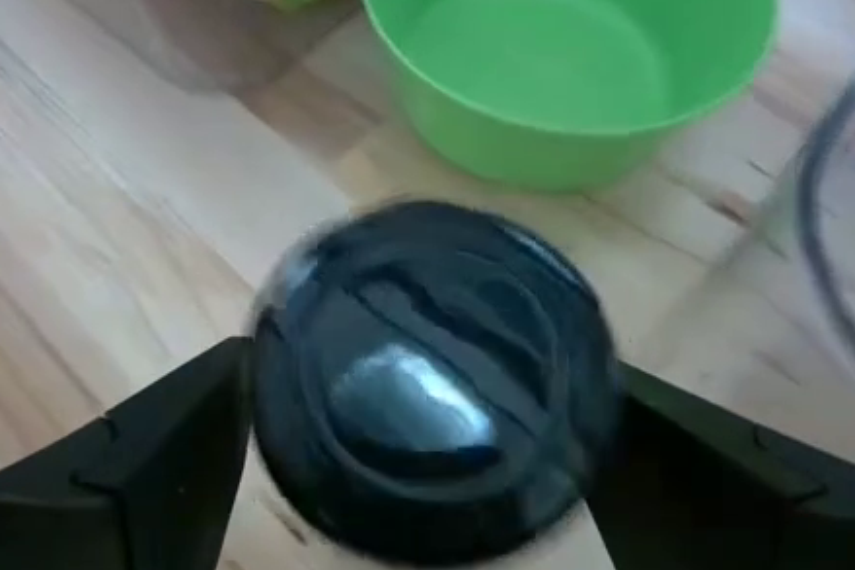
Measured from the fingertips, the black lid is 3 cm away.
